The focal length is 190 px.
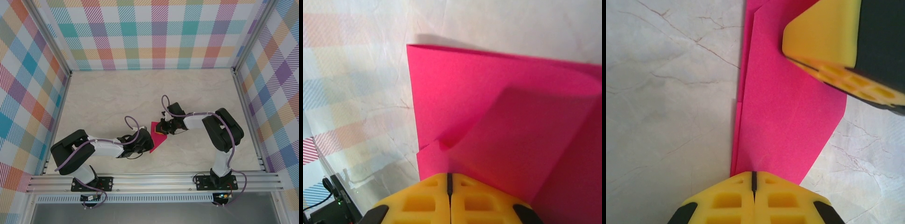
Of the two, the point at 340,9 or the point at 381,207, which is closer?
the point at 381,207

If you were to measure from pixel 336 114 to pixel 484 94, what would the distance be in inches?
9.36

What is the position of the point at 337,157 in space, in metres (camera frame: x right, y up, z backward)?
(-0.203, -0.082, -0.336)

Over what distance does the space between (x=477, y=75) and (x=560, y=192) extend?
43mm

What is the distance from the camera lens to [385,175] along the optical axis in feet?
0.561

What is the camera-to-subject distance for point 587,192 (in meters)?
0.052

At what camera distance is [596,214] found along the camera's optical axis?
0.052 meters

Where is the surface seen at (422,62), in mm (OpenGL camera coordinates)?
(-12, 20, -79)

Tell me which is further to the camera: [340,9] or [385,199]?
[340,9]

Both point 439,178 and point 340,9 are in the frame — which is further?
point 340,9

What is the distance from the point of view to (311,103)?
1.218ft

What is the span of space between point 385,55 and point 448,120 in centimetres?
5.6

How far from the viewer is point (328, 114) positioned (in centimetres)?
27.4

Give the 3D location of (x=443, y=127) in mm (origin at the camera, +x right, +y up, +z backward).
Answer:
(-4, -7, -84)

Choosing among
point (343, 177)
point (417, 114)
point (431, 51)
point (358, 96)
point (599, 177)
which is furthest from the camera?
point (343, 177)

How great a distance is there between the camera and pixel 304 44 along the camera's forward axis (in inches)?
9.81

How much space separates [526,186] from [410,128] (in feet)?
0.226

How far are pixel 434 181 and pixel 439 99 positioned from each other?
35mm

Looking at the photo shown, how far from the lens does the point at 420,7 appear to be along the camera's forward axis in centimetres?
7.5

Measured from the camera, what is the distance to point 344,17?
0.130m

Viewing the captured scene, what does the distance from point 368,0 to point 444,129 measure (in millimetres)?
80

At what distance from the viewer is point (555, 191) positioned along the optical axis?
0.058 metres

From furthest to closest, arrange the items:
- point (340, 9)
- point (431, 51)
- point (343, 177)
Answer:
point (343, 177) → point (340, 9) → point (431, 51)
